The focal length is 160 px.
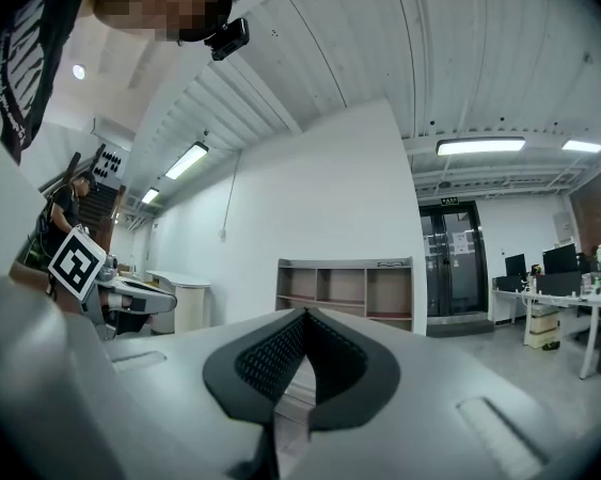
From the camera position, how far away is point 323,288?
42.19 inches

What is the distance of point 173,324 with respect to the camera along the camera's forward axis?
1.335 meters

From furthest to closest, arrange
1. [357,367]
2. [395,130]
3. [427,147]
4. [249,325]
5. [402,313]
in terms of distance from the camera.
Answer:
[427,147], [395,130], [402,313], [249,325], [357,367]

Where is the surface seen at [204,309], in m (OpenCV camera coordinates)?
(-1.170, 0.857, 1.749)

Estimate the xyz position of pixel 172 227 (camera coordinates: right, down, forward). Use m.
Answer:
(-2.738, -0.227, 2.964)

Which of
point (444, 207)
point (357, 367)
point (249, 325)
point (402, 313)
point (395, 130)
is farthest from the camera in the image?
point (444, 207)

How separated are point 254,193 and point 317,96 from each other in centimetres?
121.8

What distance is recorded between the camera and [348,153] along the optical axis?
1.196 meters

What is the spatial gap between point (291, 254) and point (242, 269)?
0.586 m

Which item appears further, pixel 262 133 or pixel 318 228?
pixel 262 133

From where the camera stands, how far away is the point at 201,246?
2.062 m

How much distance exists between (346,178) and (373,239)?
0.521 meters

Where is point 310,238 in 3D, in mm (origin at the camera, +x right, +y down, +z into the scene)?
(72, -12, 1222)

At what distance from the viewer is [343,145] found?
123.8 cm

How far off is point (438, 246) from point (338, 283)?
10.285ft

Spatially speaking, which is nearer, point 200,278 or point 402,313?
point 402,313

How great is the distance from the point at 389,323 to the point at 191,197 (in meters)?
3.449

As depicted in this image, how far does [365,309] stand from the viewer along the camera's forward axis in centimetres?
80.7

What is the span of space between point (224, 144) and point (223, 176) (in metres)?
0.473

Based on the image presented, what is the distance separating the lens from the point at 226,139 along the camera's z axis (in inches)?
75.72

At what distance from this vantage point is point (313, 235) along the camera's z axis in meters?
1.212

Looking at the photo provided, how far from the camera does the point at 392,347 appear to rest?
0.061 metres

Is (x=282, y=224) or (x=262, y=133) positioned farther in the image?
(x=262, y=133)
